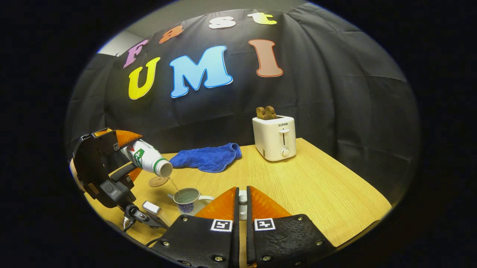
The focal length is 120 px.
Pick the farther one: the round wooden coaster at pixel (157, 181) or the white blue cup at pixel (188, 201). the round wooden coaster
